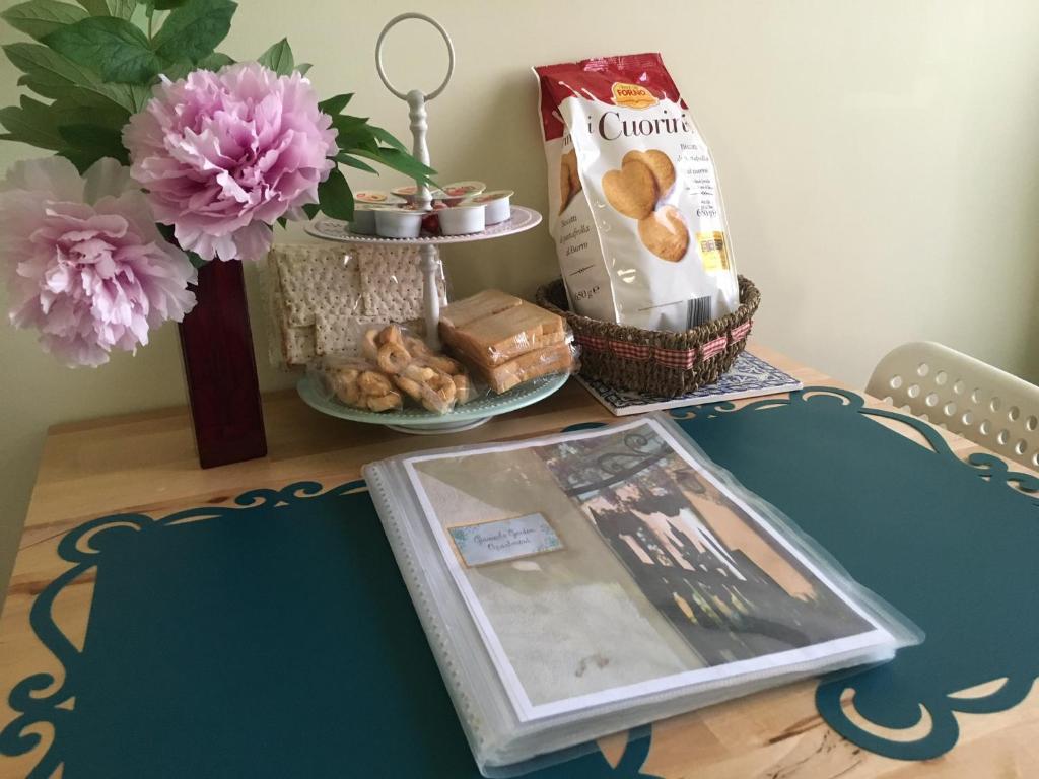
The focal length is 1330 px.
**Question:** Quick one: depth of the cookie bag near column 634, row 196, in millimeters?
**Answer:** 1226

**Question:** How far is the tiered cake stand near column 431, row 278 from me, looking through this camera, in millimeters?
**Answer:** 1159

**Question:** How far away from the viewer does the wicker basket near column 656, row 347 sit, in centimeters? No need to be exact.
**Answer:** 117

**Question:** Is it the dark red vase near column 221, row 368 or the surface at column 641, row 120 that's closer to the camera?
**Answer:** dark red vase near column 221, row 368

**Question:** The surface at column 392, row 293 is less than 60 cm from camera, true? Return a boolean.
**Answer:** False

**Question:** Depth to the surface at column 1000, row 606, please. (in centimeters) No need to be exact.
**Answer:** 91

